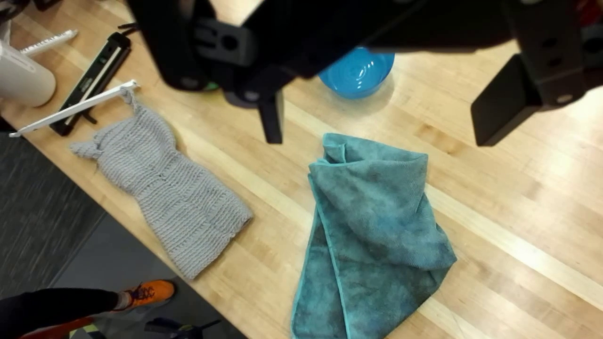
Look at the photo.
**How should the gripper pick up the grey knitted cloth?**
Pinch a raised fold of the fabric between the jaws and lift it slowly so it doesn't slip or snag.

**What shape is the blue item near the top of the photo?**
It is round and hollow, like a bowl.

**Looking at this photo, what's the depth of the towel at pixel (376,235)? Reply in plain English.**
About 0.365 m.

**For this image, determine the depth of the point at (390,226). Reply in plain English.**
Close to 0.367 m.

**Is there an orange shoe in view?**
Yes, an orange shoe is visible near the bottom left.

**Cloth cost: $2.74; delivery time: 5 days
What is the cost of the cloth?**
The cloth costs $2.74.

